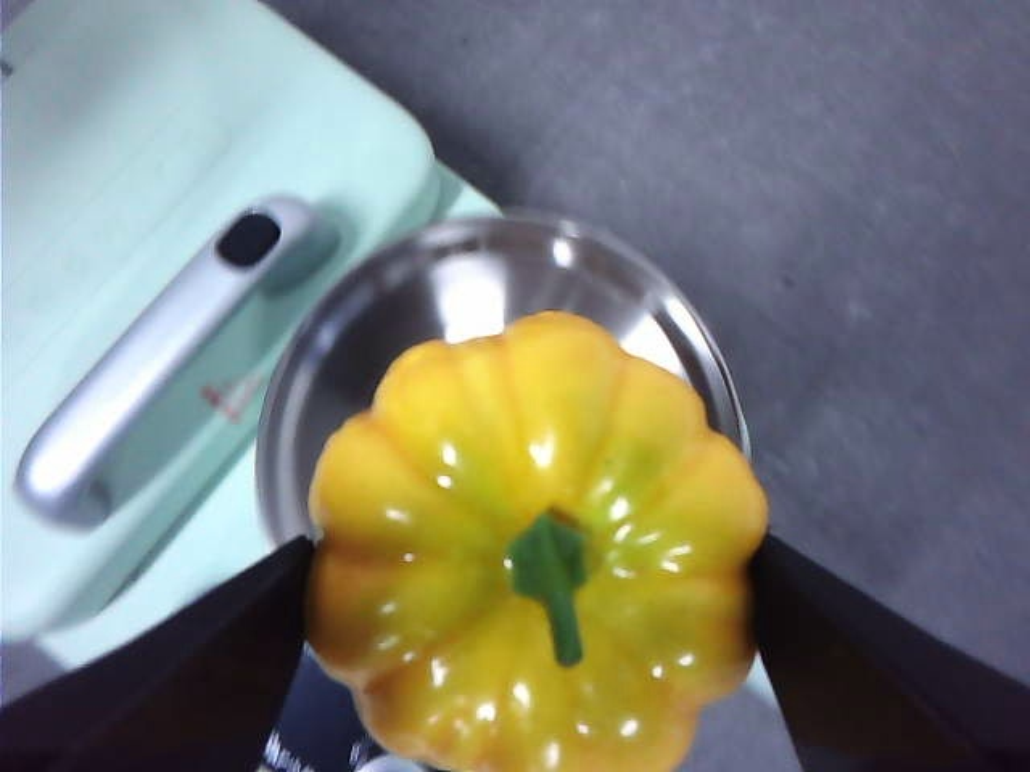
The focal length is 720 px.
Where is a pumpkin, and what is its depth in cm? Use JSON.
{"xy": [538, 537], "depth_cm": 9.5}
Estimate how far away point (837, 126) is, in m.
0.417
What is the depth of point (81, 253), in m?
0.281
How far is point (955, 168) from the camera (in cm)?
41.8
